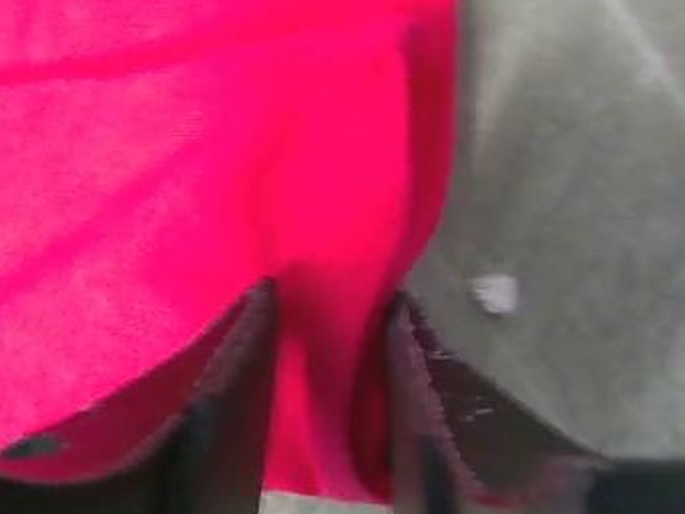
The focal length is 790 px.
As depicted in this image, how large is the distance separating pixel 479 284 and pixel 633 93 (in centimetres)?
4.5

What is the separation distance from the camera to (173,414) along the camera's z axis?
0.087 metres

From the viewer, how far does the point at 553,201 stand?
0.470 feet

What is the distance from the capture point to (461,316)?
0.151 metres

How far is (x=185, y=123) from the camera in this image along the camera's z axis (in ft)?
0.503

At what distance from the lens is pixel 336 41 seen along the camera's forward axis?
0.143m

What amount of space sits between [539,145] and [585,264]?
0.077ft

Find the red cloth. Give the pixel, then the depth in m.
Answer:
(85, 27), 0.157 m

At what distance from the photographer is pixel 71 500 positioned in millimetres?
49

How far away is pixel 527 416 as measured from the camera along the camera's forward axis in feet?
0.290

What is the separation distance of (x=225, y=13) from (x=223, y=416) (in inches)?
3.37

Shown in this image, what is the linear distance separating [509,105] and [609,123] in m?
0.018

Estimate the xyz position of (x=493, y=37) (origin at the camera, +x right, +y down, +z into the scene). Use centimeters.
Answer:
(2.8, -4.0, 14.1)

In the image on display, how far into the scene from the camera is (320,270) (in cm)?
14.9

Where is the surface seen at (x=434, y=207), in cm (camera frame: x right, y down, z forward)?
(1.7, -0.9, 14.7)
